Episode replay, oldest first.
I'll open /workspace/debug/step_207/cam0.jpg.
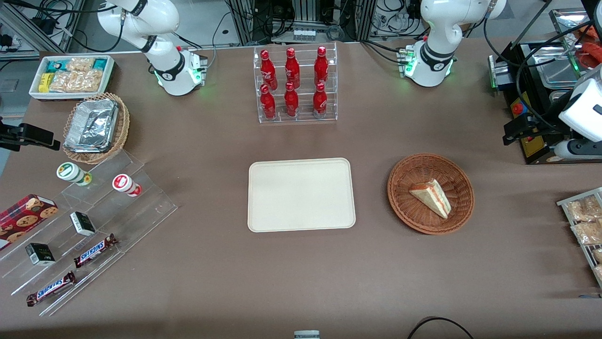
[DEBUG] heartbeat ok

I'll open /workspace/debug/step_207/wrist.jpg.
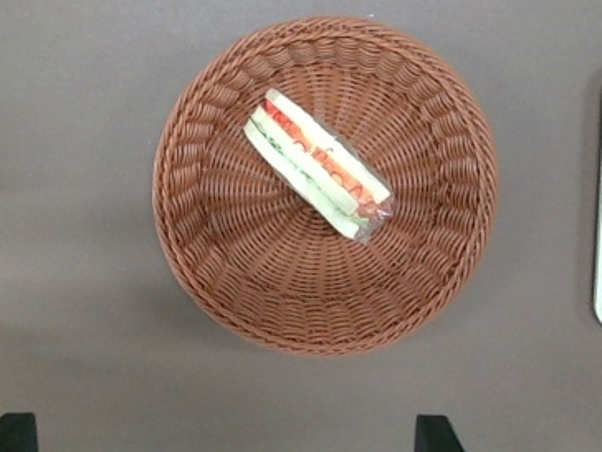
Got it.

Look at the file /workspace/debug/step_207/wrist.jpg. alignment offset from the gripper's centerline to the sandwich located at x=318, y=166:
right by 4.4 cm, then up by 3.6 cm
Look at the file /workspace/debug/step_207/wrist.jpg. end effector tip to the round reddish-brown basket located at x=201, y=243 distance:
43.1 cm
